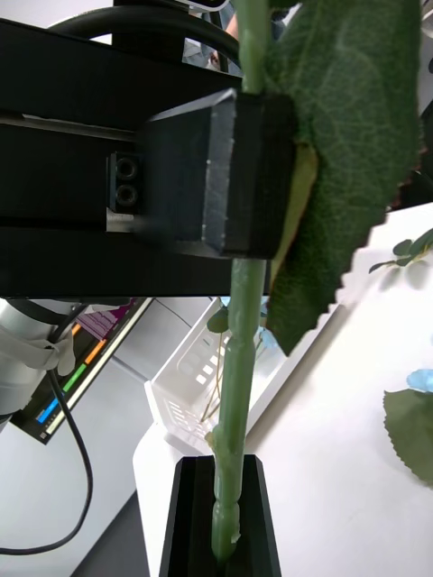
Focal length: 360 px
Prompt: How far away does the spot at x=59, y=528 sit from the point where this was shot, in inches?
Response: Somewhere near 88.5 in.

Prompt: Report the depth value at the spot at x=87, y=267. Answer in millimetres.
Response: I'd estimate 94 mm.

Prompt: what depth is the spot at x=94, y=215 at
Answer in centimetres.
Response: Around 9.4 cm.

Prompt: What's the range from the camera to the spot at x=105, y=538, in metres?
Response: It's about 2.277 m away.

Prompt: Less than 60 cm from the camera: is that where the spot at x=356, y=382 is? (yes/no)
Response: Yes.

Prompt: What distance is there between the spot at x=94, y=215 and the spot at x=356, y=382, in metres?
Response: Best guess: 0.436 m.

